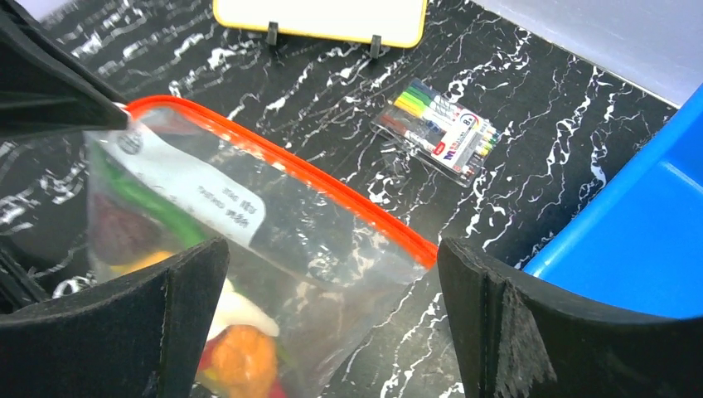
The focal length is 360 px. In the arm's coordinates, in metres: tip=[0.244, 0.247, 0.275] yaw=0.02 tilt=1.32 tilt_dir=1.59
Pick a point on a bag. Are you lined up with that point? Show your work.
Bag: at (194, 182)
Going straight down, the gripper lands at: (339, 322)
Offset right in the image ≈ -0.100 m
Offset up in the image ≈ 0.074 m
Image right, in the arm's axes = (cos(yaw), sin(yaw)) = (cos(0.02), sin(0.02)) = (1.000, 0.020)
Image up, in the arm's axes = (-sin(yaw), cos(yaw)) = (-0.020, 1.000)
Move = offset right × image right + offset up × image up = -0.100 × (1.000, 0.020) + 0.074 × (-0.020, 1.000) = (-0.101, 0.072) m
Goal = tip + move = (0.244, 0.247) + (-0.101, 0.072) = (0.143, 0.319) m
Distance to move = √((-0.101)² + 0.072²) = 0.124 m
Lined up (within 0.02 m)? 0.124 ≥ 0.02, so no
